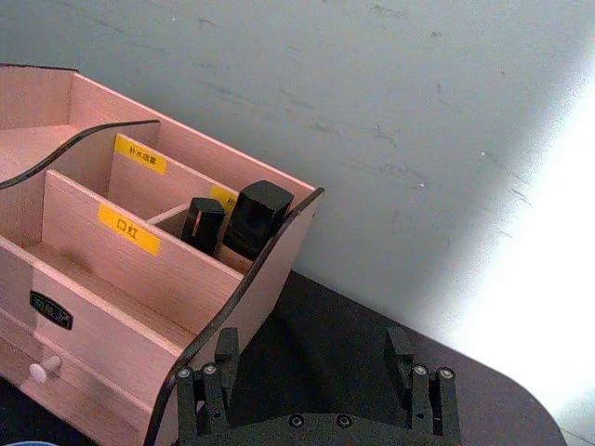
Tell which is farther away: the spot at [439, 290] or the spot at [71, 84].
The spot at [439, 290].
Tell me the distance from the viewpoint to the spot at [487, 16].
0.315 m.
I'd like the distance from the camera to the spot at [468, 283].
0.405 m.
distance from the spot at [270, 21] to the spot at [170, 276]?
0.274 m.
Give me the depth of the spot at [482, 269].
0.395 m.
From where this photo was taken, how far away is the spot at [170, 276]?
0.237 m.
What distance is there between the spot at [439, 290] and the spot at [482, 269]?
0.051 m.
